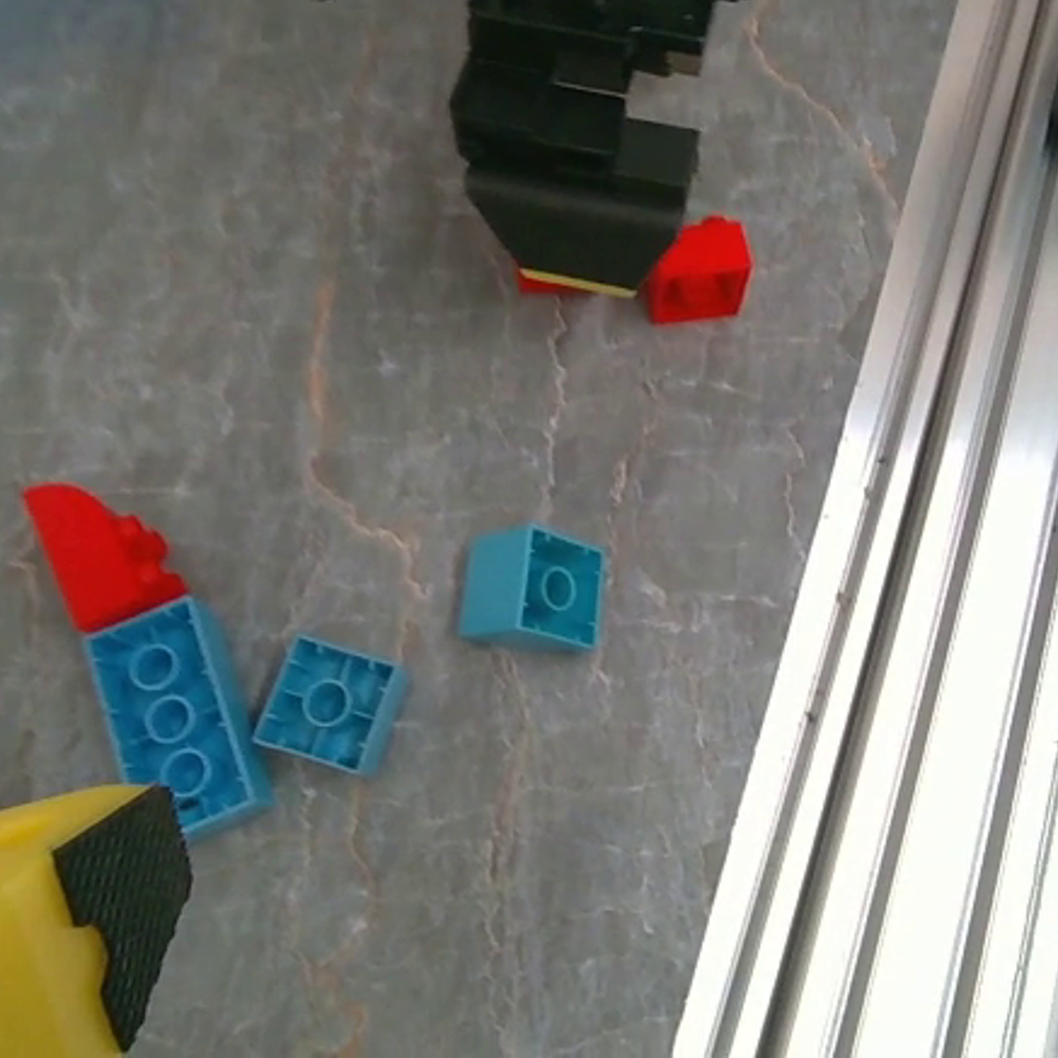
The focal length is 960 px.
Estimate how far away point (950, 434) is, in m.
0.334
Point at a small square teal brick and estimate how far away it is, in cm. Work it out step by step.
Position in the image: (533, 579)
Edge pixels: (466, 581), (600, 595)
Apparent span = √((600 - 466)² + (595 - 581)²) = 135 px
Real span ≈ 4.2 cm
Distance = focal length · real span / apparent span = 960 · 4.2 / 135 = 29.9 cm
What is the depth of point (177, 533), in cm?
30.7
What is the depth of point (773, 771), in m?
0.290
